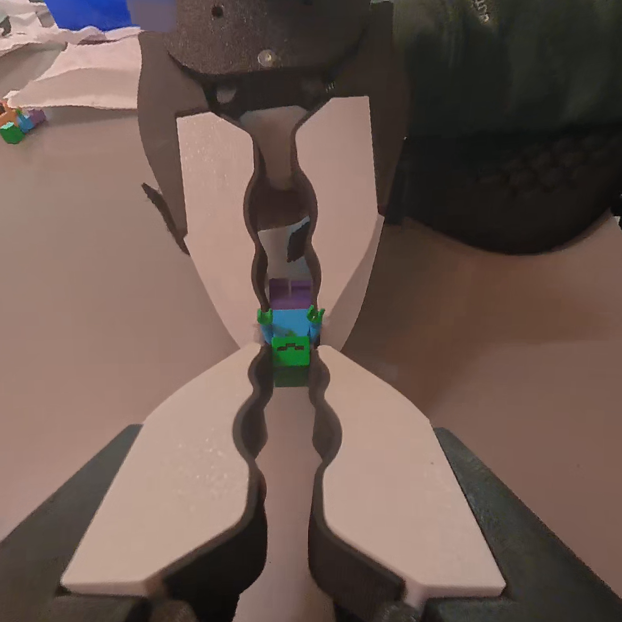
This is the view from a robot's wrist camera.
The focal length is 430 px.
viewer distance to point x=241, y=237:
15.4cm
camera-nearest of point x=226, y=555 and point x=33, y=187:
point x=226, y=555
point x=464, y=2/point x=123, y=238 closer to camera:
point x=464, y=2
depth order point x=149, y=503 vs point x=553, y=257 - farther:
point x=553, y=257
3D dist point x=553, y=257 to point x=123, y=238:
26.4cm
